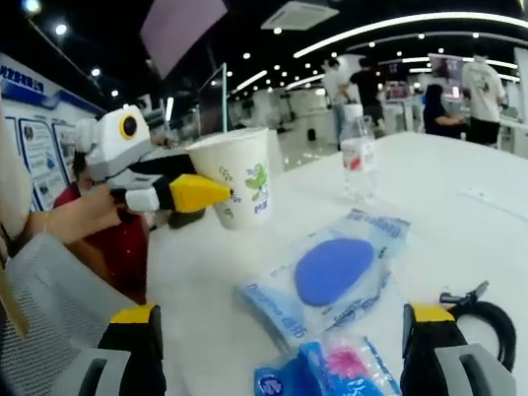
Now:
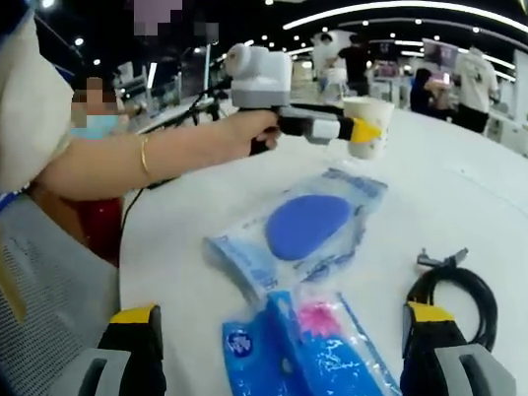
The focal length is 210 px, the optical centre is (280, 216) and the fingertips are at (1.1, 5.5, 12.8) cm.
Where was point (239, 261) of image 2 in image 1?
[269, 310]
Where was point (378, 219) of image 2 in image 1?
[402, 259]
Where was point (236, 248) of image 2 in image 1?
[266, 297]
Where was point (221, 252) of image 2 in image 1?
[251, 302]
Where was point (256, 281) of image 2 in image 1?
[287, 329]
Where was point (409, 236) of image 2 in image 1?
[433, 274]
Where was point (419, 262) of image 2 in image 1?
[441, 300]
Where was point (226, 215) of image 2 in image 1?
[254, 262]
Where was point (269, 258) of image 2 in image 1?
[298, 306]
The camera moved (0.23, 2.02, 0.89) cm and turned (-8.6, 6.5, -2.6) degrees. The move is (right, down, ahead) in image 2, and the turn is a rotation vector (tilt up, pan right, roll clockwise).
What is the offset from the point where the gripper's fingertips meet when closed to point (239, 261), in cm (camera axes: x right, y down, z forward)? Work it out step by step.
In image 1: (269, 310)
Lens distortion: too large to triangulate
Estimated depth ≈ 18.6 cm
Right of the camera = (x − centre x) × depth / focal length = (239 − 280) × 18.6 / 210 = -3.6 cm
Down from the camera = (y − centre y) × depth / focal length = (261 − 216) × 18.6 / 210 = 4.0 cm
Offset = (right, down, depth) − fingertips = (-3.6, 4.0, 18.6) − (1.1, 5.5, 12.8) = (-4.7, -1.5, 5.8) cm
Between the fingers? no
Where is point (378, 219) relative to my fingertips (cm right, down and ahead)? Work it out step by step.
In image 1: (402, 259)
Lens distortion: too large to triangulate
Estimated depth ≈ 23.5 cm
Right of the camera ≈ 12.0 cm
Down from the camera ≈ 0.3 cm
Offset = (right, down, depth) − fingertips = (12.0, 0.3, 23.5) − (1.1, 5.5, 12.8) = (10.9, -5.2, 10.7) cm
Between the fingers? no
